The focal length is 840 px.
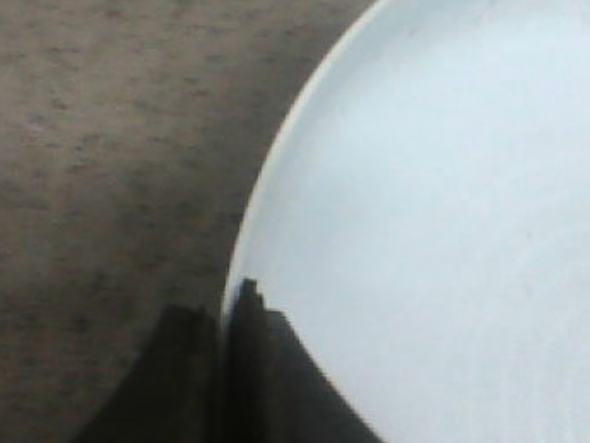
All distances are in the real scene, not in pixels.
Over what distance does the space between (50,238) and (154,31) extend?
6.4 cm

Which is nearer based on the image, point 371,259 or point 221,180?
point 371,259

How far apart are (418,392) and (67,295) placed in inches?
3.27

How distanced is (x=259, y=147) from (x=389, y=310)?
73 millimetres

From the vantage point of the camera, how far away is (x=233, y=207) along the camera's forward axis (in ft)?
0.699

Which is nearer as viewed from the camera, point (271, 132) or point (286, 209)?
point (286, 209)

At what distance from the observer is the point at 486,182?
0.176 m

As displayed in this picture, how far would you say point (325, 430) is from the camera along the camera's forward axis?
88mm

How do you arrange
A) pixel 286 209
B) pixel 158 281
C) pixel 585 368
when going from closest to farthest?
pixel 286 209 < pixel 585 368 < pixel 158 281

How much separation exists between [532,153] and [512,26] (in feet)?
0.088

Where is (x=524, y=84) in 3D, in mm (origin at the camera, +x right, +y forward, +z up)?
(48, 182, 29)

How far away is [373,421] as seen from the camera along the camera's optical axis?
15.8cm

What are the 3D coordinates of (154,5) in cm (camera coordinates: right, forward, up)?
(-3.8, 22.3, 5.8)

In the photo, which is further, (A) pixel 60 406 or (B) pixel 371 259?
(A) pixel 60 406

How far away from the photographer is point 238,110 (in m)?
0.221

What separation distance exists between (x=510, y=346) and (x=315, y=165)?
0.054m

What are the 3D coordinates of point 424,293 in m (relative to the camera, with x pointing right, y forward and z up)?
(0.025, 0.167, -0.014)

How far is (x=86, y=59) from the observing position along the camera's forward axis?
0.212m

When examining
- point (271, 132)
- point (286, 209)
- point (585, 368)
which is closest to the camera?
point (286, 209)

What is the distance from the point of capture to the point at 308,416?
3.59 inches

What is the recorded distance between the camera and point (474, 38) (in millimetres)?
176

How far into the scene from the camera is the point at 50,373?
0.612 feet
